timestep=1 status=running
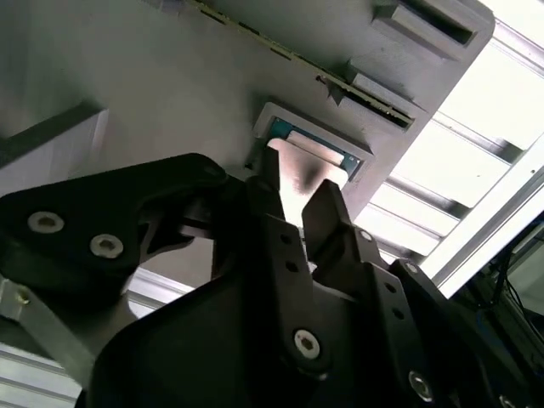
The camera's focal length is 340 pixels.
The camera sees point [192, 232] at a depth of 0.109 m.
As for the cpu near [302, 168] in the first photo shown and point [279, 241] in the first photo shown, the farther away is the cpu near [302, 168] in the first photo shown.
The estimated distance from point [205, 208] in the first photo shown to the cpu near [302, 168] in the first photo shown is 0.065 m.
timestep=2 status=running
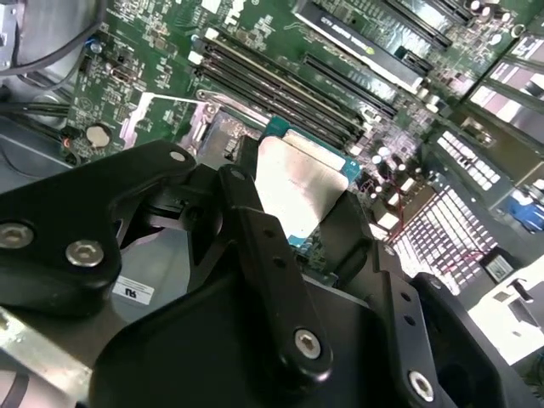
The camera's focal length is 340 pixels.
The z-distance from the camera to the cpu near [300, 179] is 0.154 m.
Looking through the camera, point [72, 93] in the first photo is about 0.161 m away.
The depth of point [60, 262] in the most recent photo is 0.059 m.
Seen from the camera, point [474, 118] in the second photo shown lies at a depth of 0.255 m.
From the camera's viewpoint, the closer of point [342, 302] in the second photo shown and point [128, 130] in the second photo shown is point [342, 302] in the second photo shown.
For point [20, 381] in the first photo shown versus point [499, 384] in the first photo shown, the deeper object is point [20, 381] in the first photo shown.
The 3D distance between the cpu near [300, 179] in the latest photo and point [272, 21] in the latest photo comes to 0.159 m.
